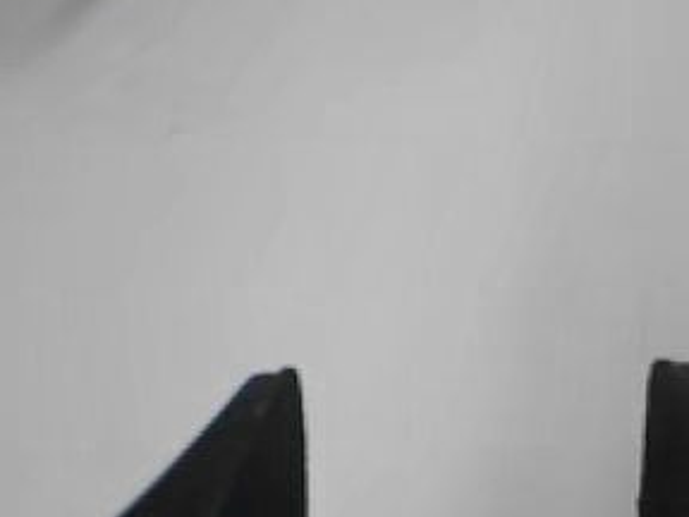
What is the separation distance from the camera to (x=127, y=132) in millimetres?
418

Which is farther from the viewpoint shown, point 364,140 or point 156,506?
point 364,140

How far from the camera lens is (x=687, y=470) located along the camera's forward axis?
0.324 ft

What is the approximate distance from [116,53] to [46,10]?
36mm

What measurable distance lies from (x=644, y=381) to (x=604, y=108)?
10.4 centimetres

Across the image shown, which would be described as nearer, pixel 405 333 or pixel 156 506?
pixel 156 506

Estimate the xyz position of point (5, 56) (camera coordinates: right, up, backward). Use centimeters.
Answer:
(-12.1, 7.4, -44.2)

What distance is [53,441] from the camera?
0.361 meters

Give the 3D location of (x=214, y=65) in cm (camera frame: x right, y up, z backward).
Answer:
(-4.7, 7.0, -43.1)

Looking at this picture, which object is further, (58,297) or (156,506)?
(58,297)

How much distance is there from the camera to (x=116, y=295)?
15.15 inches

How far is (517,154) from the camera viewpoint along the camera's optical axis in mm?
395

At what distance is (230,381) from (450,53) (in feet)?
0.473

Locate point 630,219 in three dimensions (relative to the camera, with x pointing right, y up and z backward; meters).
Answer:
(0.094, 0.013, -0.377)

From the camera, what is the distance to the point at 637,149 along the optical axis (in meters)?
0.391

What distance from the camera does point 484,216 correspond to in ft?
1.261

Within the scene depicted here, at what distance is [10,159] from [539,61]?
0.186m

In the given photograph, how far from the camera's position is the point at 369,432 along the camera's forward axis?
351 mm

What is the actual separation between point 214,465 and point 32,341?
29.4cm

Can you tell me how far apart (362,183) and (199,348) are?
0.253 feet

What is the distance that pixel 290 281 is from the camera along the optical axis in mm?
381
